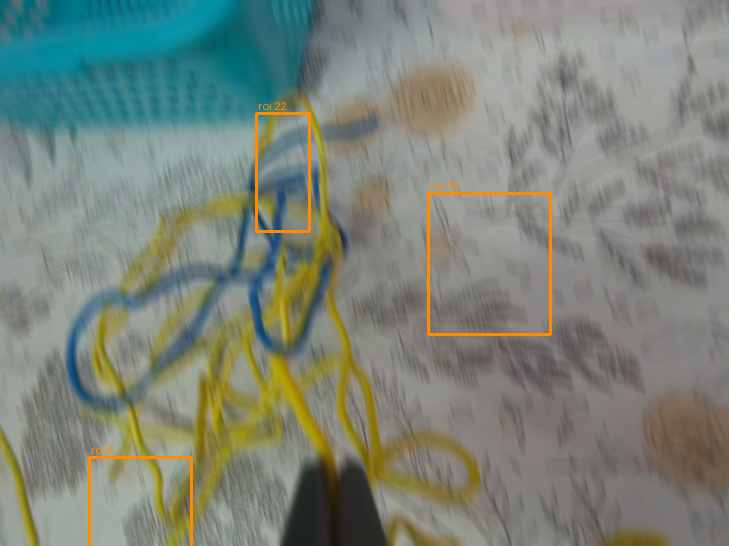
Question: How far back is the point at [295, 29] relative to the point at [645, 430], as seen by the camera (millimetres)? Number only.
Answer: 51

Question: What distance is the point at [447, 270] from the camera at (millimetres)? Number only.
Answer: 211

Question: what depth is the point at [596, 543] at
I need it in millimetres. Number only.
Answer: 176

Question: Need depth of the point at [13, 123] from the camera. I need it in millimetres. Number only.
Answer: 283

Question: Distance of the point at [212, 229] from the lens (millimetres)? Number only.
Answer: 247

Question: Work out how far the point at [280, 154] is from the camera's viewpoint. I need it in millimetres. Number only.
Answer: 248

